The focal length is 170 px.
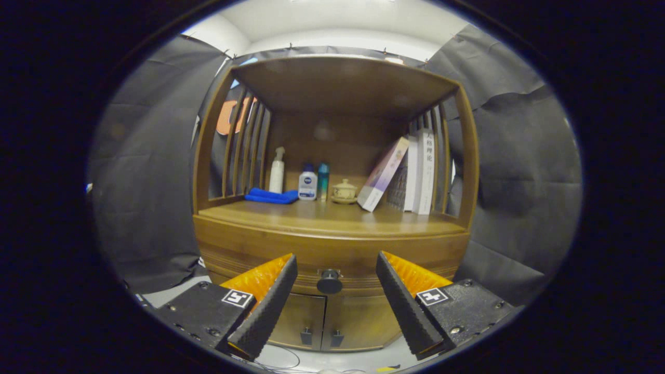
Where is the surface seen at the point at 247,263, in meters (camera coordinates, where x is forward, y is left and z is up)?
(0.234, 0.159, -0.149)

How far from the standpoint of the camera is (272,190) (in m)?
0.522

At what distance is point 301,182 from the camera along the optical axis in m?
0.537

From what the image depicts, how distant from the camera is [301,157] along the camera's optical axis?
57.6 centimetres

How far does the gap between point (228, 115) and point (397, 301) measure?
124.0cm

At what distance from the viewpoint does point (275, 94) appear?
0.404 meters

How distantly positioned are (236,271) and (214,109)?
0.375m

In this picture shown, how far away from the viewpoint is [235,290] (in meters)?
0.066

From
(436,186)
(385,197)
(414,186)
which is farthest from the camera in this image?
(385,197)

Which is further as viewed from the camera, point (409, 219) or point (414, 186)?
point (414, 186)

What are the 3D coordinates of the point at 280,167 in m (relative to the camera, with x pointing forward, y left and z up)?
(0.535, 0.191, 0.087)

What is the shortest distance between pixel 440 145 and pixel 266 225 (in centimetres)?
46.0

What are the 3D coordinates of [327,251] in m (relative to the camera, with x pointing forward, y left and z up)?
(0.235, 0.014, -0.106)

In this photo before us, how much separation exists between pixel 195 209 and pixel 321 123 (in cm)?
51.3

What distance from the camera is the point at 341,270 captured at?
0.236 meters

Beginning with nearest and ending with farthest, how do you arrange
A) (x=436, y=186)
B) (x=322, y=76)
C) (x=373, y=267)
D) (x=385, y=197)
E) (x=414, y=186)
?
(x=373, y=267)
(x=322, y=76)
(x=436, y=186)
(x=414, y=186)
(x=385, y=197)

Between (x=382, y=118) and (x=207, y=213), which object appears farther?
(x=382, y=118)

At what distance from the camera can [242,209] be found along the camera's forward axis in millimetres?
327

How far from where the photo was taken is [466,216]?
25.2 centimetres

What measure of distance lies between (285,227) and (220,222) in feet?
0.402

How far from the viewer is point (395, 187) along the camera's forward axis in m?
0.507

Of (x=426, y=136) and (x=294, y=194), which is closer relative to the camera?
(x=426, y=136)

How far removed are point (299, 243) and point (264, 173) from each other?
1.383ft
